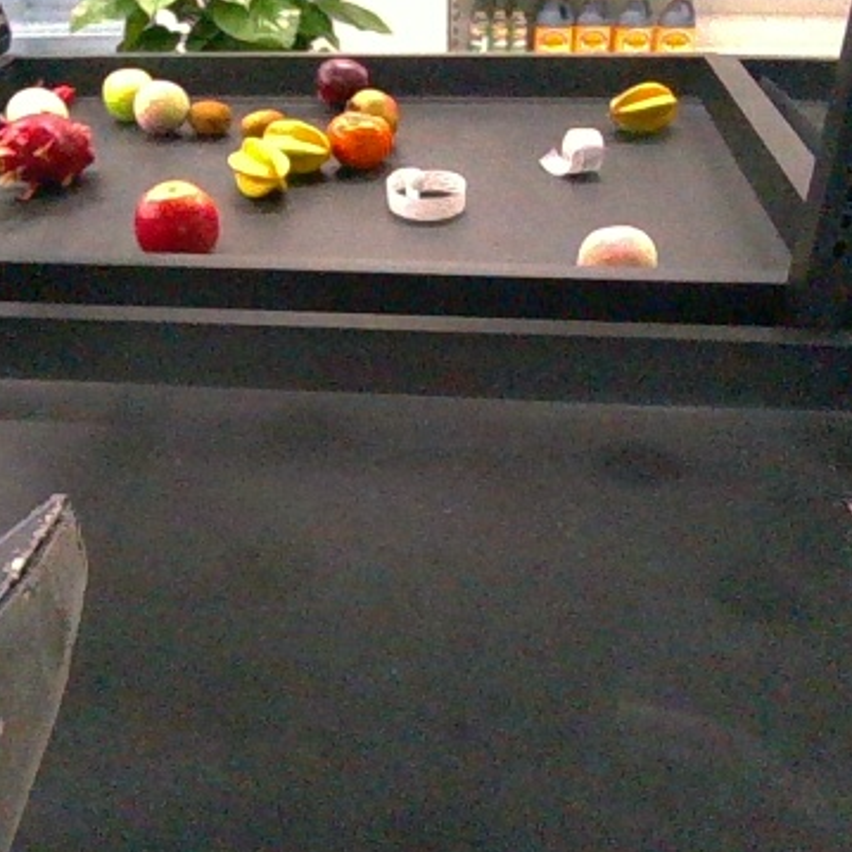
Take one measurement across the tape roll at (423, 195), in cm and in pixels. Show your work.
Real span ≈ 9.4 cm
Edge pixels: (388, 195), (463, 195)
Span in pixels = 463 − 388 = 75 px
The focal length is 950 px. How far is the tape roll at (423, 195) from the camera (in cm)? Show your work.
Distance from the camera = focal length × real span ÷ span in pixels = 950 × 9.4 ÷ 75 = 119.1 cm
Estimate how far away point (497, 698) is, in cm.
57.5
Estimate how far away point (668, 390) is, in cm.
81.9
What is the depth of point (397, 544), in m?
0.688
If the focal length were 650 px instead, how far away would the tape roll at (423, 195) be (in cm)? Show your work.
Distance from the camera = focal length × real span ÷ span in pixels = 650 × 9.4 ÷ 75 = 81.5 cm
